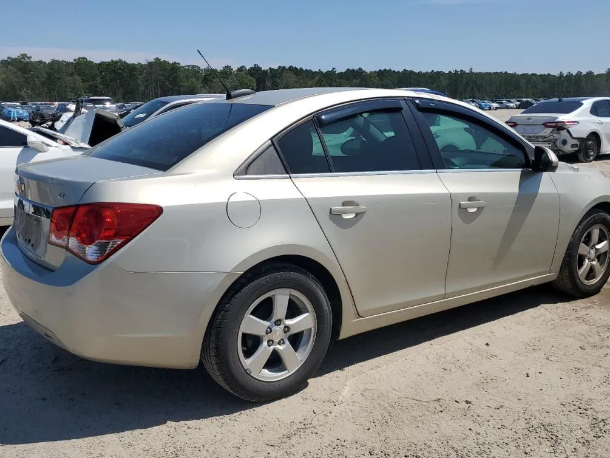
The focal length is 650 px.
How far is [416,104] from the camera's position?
13.6ft

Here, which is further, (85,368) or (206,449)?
(85,368)

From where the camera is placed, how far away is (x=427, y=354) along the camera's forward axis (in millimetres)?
4114

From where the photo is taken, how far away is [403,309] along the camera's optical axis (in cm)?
395

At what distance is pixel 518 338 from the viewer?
436cm

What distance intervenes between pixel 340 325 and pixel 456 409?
30.4 inches

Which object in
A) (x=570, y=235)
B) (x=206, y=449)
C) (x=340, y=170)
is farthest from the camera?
(x=570, y=235)

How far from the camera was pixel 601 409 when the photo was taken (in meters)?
3.36

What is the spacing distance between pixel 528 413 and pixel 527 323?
1419 mm

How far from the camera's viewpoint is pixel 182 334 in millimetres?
3131

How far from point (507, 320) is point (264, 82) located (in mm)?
54202

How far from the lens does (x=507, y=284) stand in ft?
14.8

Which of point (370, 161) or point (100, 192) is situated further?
point (370, 161)

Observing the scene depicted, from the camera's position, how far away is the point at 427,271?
13.1 feet

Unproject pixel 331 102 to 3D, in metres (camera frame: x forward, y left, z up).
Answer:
(3.82, -0.15, 0.74)

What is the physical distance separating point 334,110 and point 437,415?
179 centimetres

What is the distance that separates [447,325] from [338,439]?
1.76 m

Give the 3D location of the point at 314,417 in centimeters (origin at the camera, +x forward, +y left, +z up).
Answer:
(333, -5, -97)

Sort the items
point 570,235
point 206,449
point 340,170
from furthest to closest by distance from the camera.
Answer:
point 570,235 > point 340,170 > point 206,449

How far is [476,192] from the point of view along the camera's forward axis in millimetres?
4187

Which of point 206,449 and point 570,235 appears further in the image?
point 570,235

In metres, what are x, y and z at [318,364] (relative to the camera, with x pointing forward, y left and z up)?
(3.58, -0.07, -0.74)

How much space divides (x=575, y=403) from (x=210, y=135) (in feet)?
7.95
